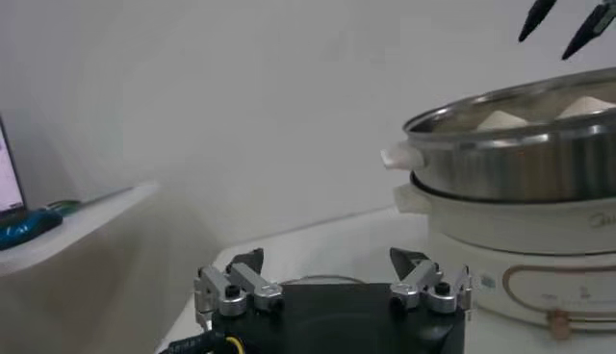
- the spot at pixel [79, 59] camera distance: 69.2 cm
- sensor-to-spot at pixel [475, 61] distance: 66.6 cm
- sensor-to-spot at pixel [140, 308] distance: 84.1 cm
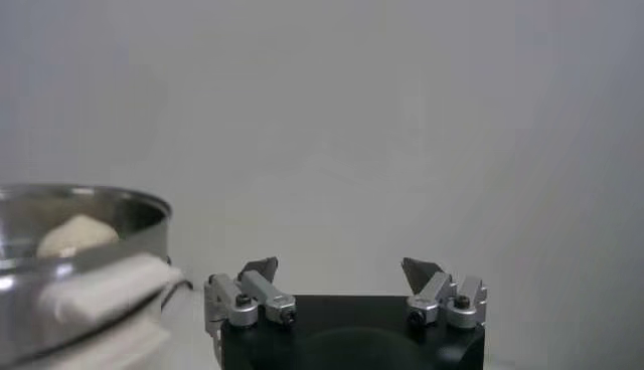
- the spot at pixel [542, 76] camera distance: 41.6 cm
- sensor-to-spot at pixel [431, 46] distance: 45.7 cm
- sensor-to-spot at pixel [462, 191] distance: 46.2 cm
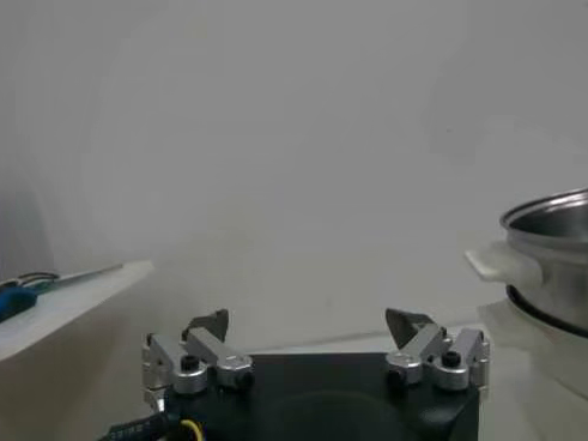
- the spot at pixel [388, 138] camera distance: 65.7 cm
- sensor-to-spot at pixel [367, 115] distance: 65.7 cm
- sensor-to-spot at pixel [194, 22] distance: 67.7 cm
